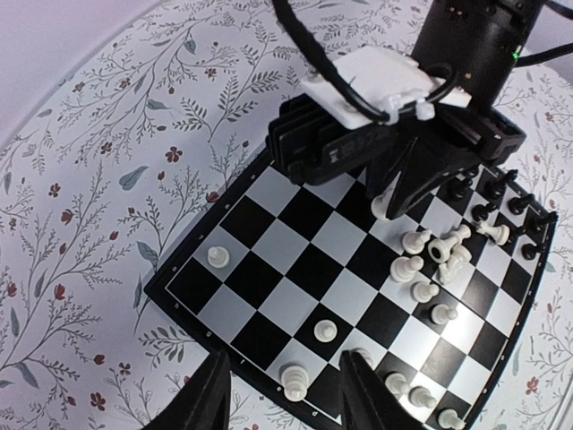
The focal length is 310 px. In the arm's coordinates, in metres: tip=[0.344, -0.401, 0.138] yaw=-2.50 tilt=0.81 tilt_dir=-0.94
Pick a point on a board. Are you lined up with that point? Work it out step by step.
Board: pixel (309, 248)
Going straight down, the gripper lands at: (283, 343)
Gap right in the image ≈ 0.019 m
Gap up in the image ≈ 0.069 m
Image right, in the arm's axes = (cos(yaw), sin(yaw)) = (cos(-2.50), sin(-2.50)) = (-0.801, -0.598)
Image up, in the arm's axes = (-sin(yaw), cos(yaw)) = (0.598, -0.801)
Move = gap right × image right + gap up × image up = 0.019 × (-0.801, -0.598) + 0.069 × (0.598, -0.801) = (0.026, -0.067) m
New position = tip + move = (0.344, -0.401) + (0.026, -0.067) = (0.370, -0.468) m
Distance to move = √(0.026² + (-0.067)²) = 0.072 m
Lined up (within 0.02 m)? 0.072 ≥ 0.02, so no
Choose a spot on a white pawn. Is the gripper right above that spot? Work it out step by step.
White pawn: pixel (405, 268)
Going straight down, the gripper lands at: (283, 343)
Gap right in the image ≈ 0.085 m
Gap up in the image ≈ 0.048 m
Image right, in the arm's axes = (cos(yaw), sin(yaw)) = (cos(-2.50), sin(-2.50)) = (-0.801, -0.598)
Image up, in the arm's axes = (-sin(yaw), cos(yaw)) = (0.598, -0.801)
Move = gap right × image right + gap up × image up = 0.085 × (-0.801, -0.598) + 0.048 × (0.598, -0.801) = (-0.039, -0.089) m
New position = tip + move = (0.344, -0.401) + (-0.039, -0.089) = (0.305, -0.490) m
Distance to move = √((-0.039)² + (-0.089)²) = 0.097 m
Lined up (within 0.02 m)? 0.097 ≥ 0.02, so no
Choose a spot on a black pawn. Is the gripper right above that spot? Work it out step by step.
Black pawn: pixel (517, 205)
Going straight down, the gripper lands at: (283, 343)
Gap right in the image ≈ 0.218 m
Gap up in the image ≈ 0.100 m
Image right, in the arm's axes = (cos(yaw), sin(yaw)) = (cos(-2.50), sin(-2.50)) = (-0.801, -0.598)
Image up, in the arm's axes = (-sin(yaw), cos(yaw)) = (0.598, -0.801)
Move = gap right × image right + gap up × image up = 0.218 × (-0.801, -0.598) + 0.100 × (0.598, -0.801) = (-0.115, -0.210) m
New position = tip + move = (0.344, -0.401) + (-0.115, -0.210) = (0.229, -0.611) m
Distance to move = √((-0.115)² + (-0.210)²) = 0.239 m
Lined up (within 0.02 m)? 0.239 ≥ 0.02, so no
